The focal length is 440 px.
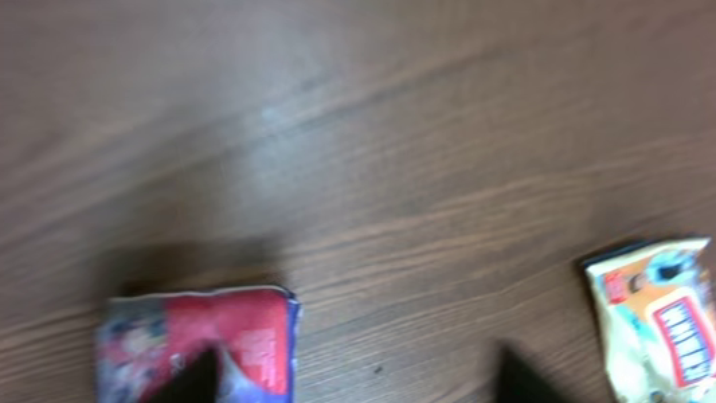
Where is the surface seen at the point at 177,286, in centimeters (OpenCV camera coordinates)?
(-13.3, 6.3, 31.8)

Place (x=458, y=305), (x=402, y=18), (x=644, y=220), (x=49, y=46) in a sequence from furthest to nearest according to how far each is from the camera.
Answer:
(x=644, y=220) > (x=458, y=305) > (x=402, y=18) > (x=49, y=46)

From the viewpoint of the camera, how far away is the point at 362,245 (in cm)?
35.6

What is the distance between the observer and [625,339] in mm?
409

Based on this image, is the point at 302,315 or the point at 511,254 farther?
the point at 511,254

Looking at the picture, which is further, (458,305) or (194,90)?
(458,305)

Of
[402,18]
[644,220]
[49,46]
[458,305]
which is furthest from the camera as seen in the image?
[644,220]

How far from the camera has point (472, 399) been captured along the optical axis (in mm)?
395

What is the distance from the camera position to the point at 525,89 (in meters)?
0.39

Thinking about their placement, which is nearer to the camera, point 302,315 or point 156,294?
point 156,294

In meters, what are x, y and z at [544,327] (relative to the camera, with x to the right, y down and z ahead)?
(0.176, 0.119, 0.412)

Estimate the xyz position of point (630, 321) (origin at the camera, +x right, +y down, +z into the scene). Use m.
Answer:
(0.253, 0.112, 0.405)

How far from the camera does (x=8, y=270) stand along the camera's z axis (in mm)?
287

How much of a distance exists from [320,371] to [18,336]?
217 mm

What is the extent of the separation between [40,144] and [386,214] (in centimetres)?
25.2

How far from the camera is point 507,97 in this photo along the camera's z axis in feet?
1.26

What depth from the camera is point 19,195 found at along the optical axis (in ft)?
0.94

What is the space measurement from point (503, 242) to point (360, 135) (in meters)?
0.16

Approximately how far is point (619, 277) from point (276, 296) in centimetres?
31.2

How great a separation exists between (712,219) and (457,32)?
1.138 ft

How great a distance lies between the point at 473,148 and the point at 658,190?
0.705 feet

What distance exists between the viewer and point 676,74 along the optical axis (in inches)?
17.23

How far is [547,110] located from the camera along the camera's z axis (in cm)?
39.8
